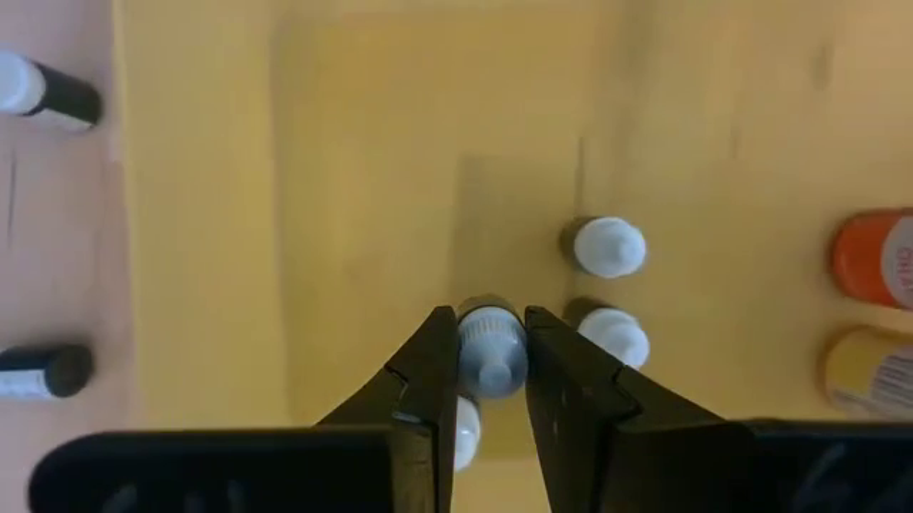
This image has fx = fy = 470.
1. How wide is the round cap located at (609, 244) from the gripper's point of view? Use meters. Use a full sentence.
The true width of the round cap located at (609, 244) is 0.021 m.
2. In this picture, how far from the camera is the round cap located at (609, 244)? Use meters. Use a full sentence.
The round cap located at (609, 244) appears at a camera distance of 0.126 m.
